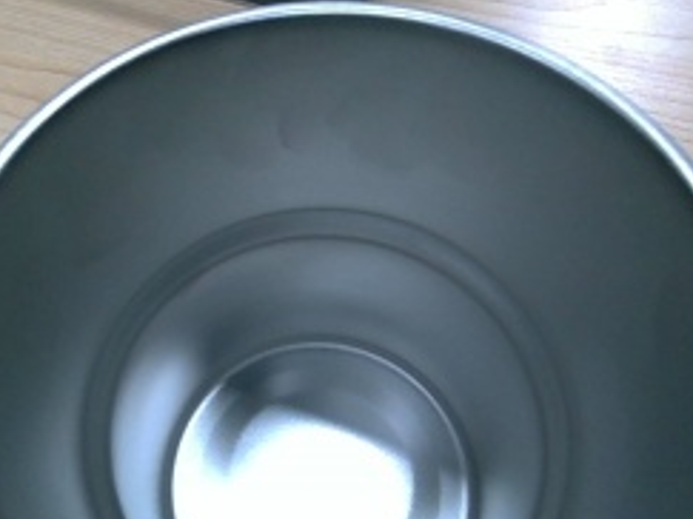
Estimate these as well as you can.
Query: What is the direct line distance between the spot at pixel (665,35) and the spot at pixel (557,24) in centimeters? Format: JSON
Result: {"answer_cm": 3.4}
Query: How far into the scene is the spot at pixel (577,47), counting from the camera in centimeters? Format: JSON
Result: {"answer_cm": 21.0}
Query: Give the depth of the spot at pixel (608,69) relative to the camera. Measure in centimeters. Format: JSON
Result: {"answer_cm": 20.5}
Query: Compute the depth of the spot at pixel (665,35) in camera coordinates. Measure in centimeters. Format: JSON
Result: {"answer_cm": 21.5}
Query: How distant is the spot at pixel (608,69) from the spot at pixel (577,47) in centimeters? Format: JSON
Result: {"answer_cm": 1.3}
Query: What's the camera depth reading for the spot at pixel (61,84) in centimeters? Format: JSON
Result: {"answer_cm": 19.5}
Query: Along the viewing direction, how far away is the spot at pixel (606,72) in centimeters? Format: JSON
Result: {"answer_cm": 20.3}
